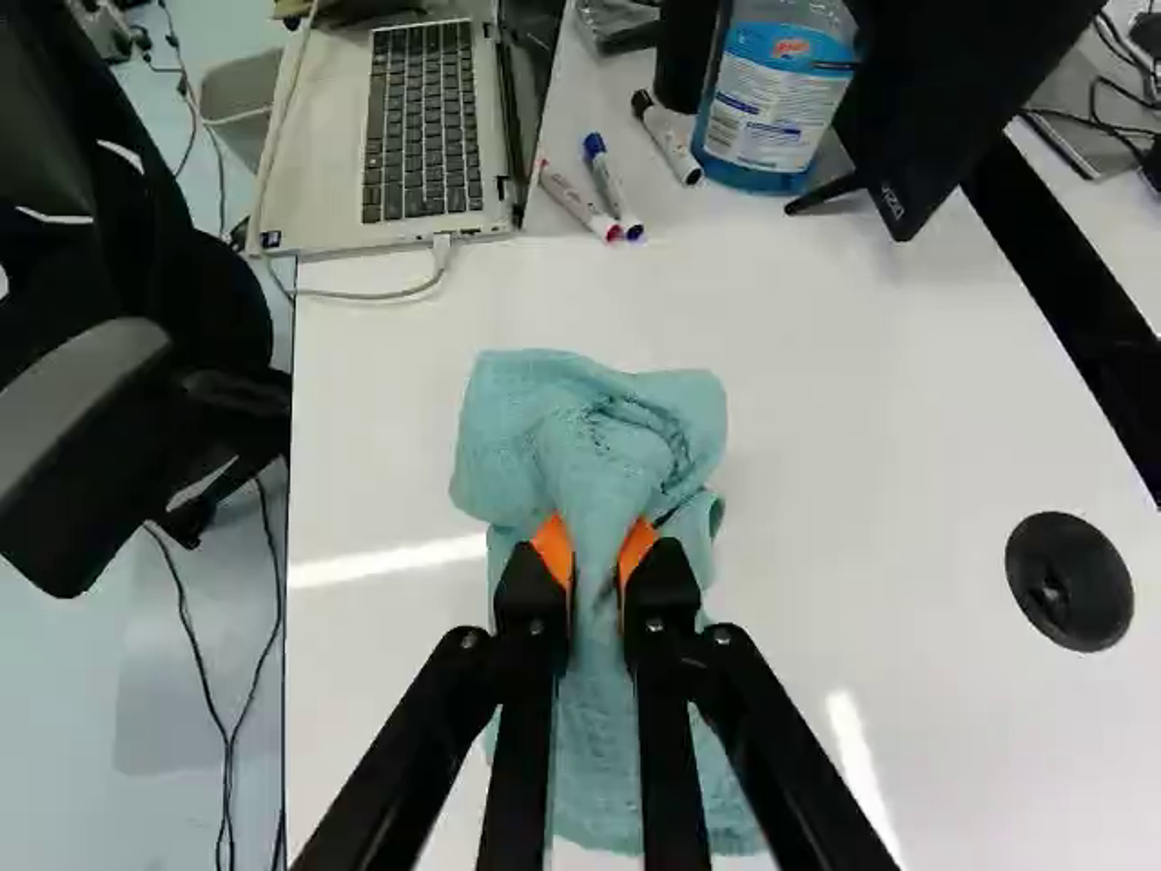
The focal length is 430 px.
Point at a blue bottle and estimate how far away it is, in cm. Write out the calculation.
Pixel: (773, 109)
Edges: (706, 76), (839, 105)
Size in pixels = √((839 - 706)² + (105 - 76)²) = 136 px
Actual size ≈ 10.2 cm
Depth = focal length × actual size / size in pixels = 430 × 10.2 / 136 = 32.2 cm
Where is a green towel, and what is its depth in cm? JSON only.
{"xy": [592, 427], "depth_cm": 15.7}
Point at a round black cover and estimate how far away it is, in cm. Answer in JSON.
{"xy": [1069, 579], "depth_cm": 27.8}
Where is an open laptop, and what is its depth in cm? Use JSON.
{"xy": [429, 135], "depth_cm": 39.2}
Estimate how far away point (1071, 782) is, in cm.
23.9
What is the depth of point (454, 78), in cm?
41.9
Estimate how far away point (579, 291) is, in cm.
35.1
